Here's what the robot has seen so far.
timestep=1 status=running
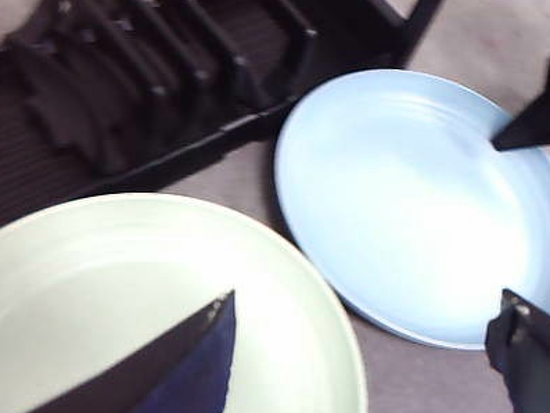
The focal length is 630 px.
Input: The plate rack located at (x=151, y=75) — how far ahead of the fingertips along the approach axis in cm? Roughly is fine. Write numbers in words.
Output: nineteen centimetres
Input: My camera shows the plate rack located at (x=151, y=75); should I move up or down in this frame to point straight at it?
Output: up
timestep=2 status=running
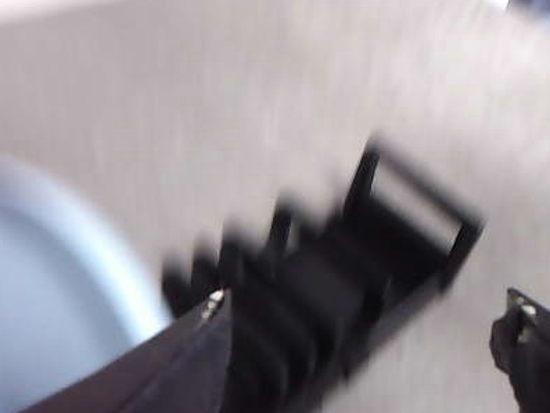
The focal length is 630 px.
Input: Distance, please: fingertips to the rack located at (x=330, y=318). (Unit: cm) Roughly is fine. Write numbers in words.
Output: twenty-nine centimetres
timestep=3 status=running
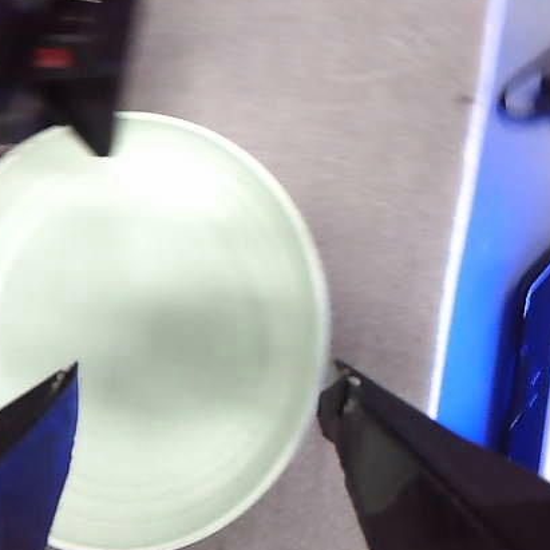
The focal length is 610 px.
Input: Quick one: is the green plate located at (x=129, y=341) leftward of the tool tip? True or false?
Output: true
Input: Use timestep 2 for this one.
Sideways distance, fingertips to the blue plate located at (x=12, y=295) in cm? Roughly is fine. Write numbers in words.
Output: seventeen centimetres left
